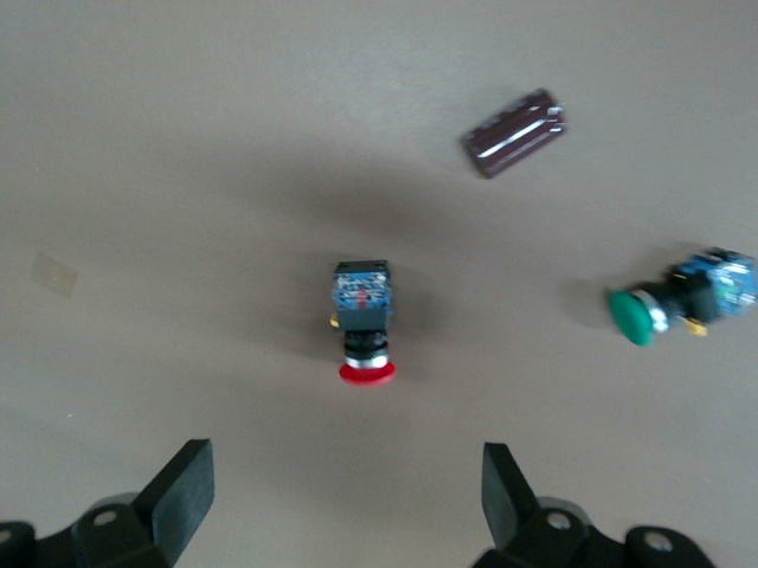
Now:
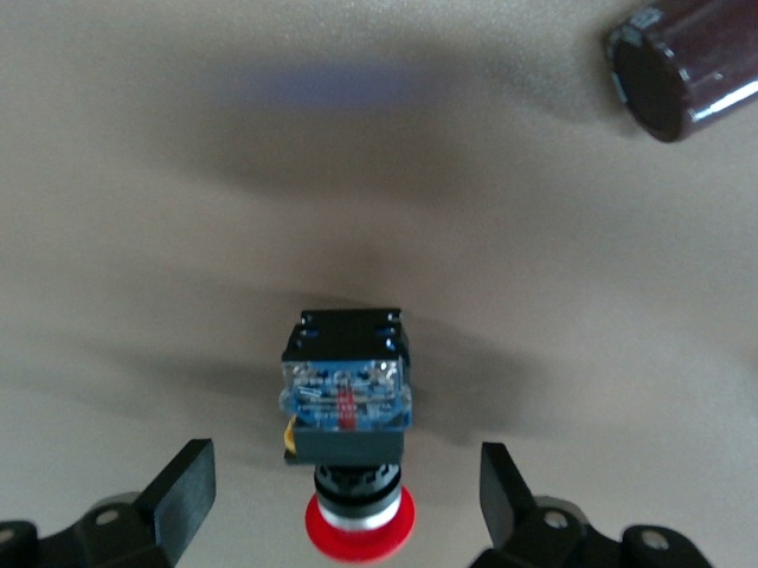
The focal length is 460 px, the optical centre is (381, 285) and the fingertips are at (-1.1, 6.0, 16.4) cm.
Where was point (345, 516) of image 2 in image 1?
[359, 359]
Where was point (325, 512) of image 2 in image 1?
[349, 360]
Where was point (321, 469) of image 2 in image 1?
[348, 335]
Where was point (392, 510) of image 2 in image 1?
[383, 362]
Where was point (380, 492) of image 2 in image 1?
[377, 347]
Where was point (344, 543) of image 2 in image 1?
[358, 376]
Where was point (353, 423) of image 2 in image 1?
[365, 304]
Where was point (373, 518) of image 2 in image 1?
[373, 361]
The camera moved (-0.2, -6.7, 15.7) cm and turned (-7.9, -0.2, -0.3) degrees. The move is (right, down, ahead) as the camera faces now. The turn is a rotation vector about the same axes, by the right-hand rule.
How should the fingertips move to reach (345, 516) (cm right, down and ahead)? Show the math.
In image 1: (359, 359)
Lens distortion: small
With the camera's turn undone = (359, 359) rotated by (7.9, 0.2, 0.3) degrees = (361, 295)
Disparity in y = 295 − 516 = -221 px
Pixels from centre = 295 − 285 = 10 px
Depth = (focal length × move down − pixels from centre × move ahead) / disparity = (460 × (-6.7) − 10 × 15.7) / (-221) = (-3082 − 157) / (-221) = -3239 / (-221) = 14.7 cm
Right of the camera = (x − centre x) × depth / focal length = (345 − 381) × 14.7 / 460 = -1.2 cm
Down from the camera = (y − centre y) × depth / focal length = (516 − 285) × 14.7 / 460 = 7.4 cm
Offset = (right, down, depth) − fingertips = (-1.2, 7.4, 14.7) − (-1.1, 6.0, 16.4) = (-0.1, 1.4, -1.7) cm
Between the fingers? maybe
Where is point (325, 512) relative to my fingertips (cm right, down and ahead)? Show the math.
In image 1: (349, 360)
Lens distortion: small
With the camera's turn undone = (349, 360) rotated by (7.9, 0.2, 0.3) degrees = (351, 296)
Disparity in y = 296 − 512 = -216 px
Pixels from centre = 296 − 285 = 11 px
Depth = (focal length × move down − pixels from centre × move ahead) / disparity = (460 × (-6.7) − 11 × 15.7) / (-216) = (-3082 − 172.7) / (-216) = -3254.7 / (-216) = 15.1 cm
Right of the camera = (x − centre x) × depth / focal length = (325 − 381) × 15.1 / 460 = -1.8 cm
Down from the camera = (y − centre y) × depth / focal length = (512 − 285) × 15.1 / 460 = 7.5 cm
Offset = (right, down, depth) − fingertips = (-1.8, 7.5, 15.1) − (-1.1, 6.0, 16.4) = (-0.7, 1.5, -1.3) cm
Between the fingers? maybe
